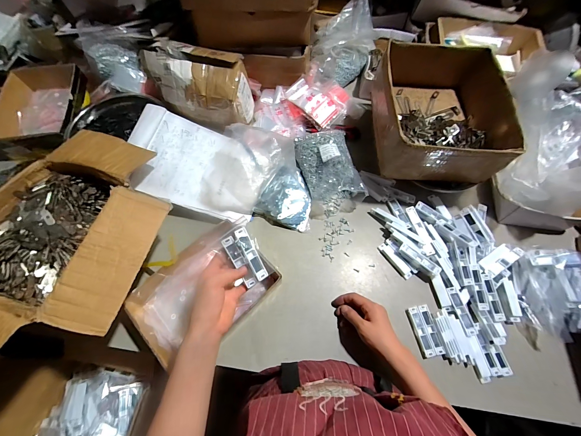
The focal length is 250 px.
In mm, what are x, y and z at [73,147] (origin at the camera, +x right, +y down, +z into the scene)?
(-433, -141, 508)

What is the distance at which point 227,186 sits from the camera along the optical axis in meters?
0.614

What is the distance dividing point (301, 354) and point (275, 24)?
0.735m

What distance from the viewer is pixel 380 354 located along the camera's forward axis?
44.1cm

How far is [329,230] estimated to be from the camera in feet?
1.990

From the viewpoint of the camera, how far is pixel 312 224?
2.014 ft

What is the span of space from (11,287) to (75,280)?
7.07 inches

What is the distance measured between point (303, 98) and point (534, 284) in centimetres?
68.0

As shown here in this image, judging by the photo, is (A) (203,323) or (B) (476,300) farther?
(B) (476,300)

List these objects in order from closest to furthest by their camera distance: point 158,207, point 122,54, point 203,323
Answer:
point 203,323, point 158,207, point 122,54

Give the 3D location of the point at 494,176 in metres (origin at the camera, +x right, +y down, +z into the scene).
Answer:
(0.477, -0.096, 0.594)

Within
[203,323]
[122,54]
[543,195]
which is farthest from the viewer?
[122,54]

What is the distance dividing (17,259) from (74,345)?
282 millimetres

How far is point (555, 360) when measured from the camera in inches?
19.79

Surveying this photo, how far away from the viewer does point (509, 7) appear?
681 millimetres

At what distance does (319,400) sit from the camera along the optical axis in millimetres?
290

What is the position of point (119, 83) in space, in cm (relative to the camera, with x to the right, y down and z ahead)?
(-44.0, -34.7, 65.5)

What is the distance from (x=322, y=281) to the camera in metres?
0.562

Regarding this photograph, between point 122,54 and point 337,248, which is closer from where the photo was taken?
point 337,248

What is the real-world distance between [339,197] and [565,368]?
0.556m

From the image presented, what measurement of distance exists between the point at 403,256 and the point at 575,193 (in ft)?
1.200

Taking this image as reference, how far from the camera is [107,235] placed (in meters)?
0.421

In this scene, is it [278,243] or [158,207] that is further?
[278,243]
